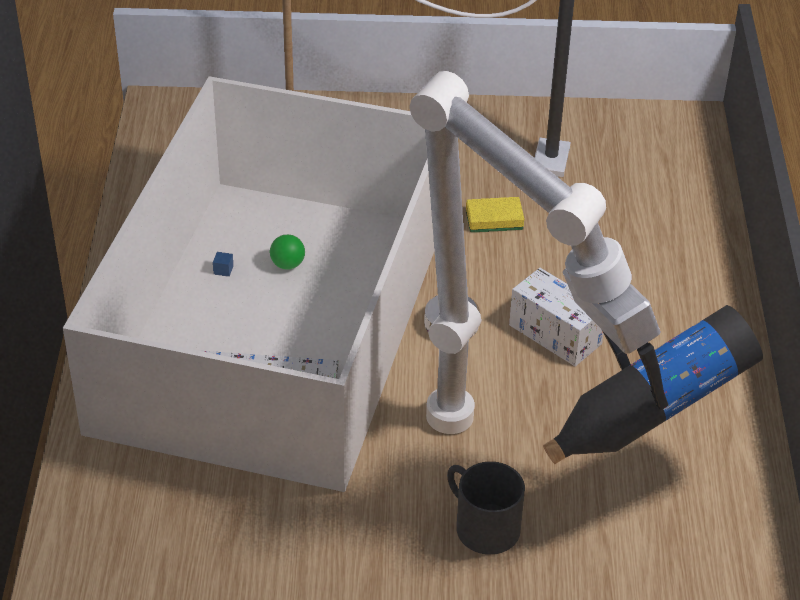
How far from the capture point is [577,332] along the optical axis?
2546 millimetres

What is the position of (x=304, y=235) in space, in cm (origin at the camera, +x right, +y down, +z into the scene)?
(-15.7, -10.6, 279.6)

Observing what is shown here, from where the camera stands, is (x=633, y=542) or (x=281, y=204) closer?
(x=633, y=542)

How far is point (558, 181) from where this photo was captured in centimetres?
206.8

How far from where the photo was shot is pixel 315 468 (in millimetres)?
2389

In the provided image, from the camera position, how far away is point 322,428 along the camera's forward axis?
232.7 cm

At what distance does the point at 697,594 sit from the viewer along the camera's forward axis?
2.29m

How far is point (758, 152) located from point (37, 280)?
1.37 metres

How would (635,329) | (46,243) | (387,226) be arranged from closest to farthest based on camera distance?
(635,329)
(387,226)
(46,243)

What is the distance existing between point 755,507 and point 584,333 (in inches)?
14.41

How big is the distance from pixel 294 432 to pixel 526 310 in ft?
1.50

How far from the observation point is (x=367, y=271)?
273.6 centimetres

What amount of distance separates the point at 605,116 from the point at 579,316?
0.61m

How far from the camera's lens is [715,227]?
2833mm

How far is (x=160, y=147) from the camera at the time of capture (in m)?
2.96

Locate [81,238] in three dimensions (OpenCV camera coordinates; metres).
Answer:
(-0.695, -0.134, 3.708)
